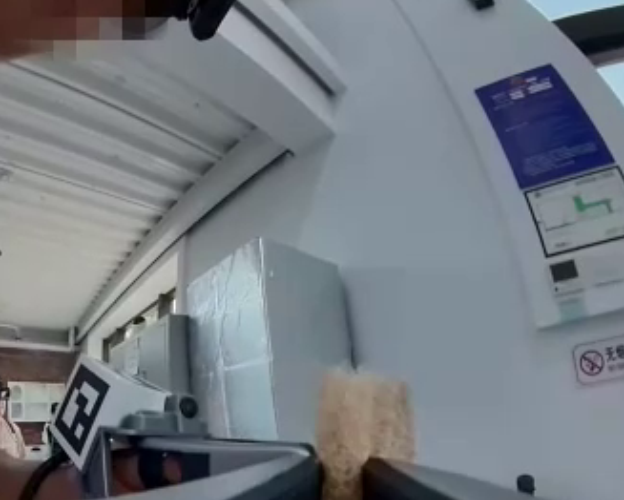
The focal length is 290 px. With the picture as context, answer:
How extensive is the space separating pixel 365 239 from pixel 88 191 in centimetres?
197.2

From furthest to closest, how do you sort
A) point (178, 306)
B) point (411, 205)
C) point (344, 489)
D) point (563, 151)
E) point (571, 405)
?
point (178, 306)
point (411, 205)
point (563, 151)
point (571, 405)
point (344, 489)

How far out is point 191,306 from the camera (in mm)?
1007

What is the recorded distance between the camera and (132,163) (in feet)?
5.698

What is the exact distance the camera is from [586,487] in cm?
37.4

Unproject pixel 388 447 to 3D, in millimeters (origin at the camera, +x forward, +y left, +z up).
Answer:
(92, -29, -76)

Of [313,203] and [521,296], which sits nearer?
[521,296]

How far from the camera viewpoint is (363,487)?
0.083 m

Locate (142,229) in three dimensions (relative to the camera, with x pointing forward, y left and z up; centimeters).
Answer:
(236.1, 144.5, 21.2)

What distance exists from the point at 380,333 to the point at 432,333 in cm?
18.0

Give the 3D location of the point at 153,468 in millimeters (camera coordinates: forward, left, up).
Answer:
(127, 96, -119)

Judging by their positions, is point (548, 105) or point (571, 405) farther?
point (548, 105)

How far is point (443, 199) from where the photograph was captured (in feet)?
3.035

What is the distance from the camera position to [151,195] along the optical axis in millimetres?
2032

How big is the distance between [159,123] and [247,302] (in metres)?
1.309

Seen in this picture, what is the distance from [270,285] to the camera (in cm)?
77.5

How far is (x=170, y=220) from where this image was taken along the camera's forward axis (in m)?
2.113

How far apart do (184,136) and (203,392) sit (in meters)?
1.422

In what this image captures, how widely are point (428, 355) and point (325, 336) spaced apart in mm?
329

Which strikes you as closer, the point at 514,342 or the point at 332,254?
the point at 514,342

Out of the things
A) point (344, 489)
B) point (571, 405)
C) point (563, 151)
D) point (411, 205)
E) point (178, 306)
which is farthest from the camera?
point (178, 306)

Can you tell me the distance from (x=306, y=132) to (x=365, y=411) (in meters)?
1.419

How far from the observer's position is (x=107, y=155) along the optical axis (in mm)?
1632
